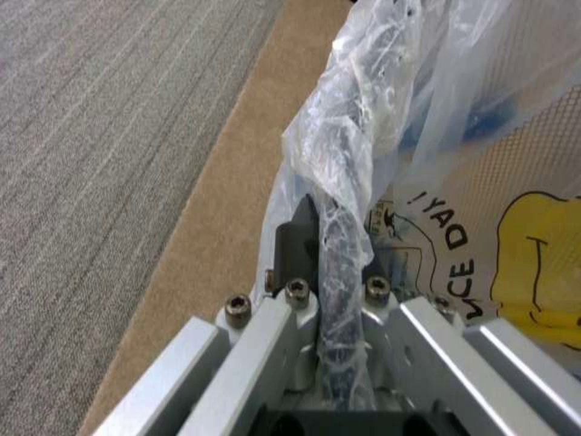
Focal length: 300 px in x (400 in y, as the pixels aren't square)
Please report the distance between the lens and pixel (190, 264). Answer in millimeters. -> 517 mm from the camera.
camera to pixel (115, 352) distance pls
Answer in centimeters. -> Estimated at 44 cm.
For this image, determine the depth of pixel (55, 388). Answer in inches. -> Maybe 16 in.
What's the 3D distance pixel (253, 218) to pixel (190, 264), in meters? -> approx 0.13 m
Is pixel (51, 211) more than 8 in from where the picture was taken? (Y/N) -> Y
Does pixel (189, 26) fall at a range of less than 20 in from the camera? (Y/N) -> N
